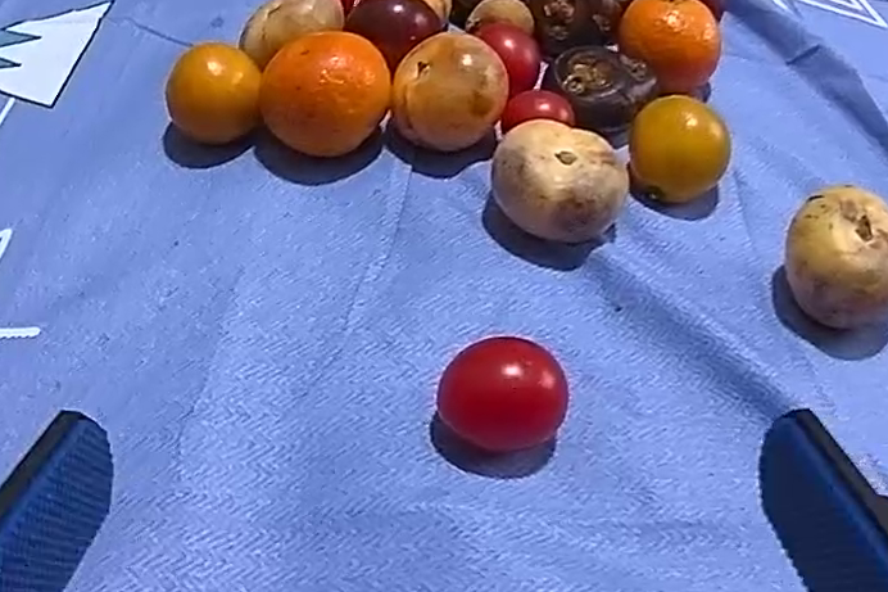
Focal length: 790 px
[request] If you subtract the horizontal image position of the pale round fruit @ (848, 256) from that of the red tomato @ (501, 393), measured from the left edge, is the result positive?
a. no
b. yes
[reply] a
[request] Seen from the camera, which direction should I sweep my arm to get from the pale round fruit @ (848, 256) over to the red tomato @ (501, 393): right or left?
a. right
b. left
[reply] b
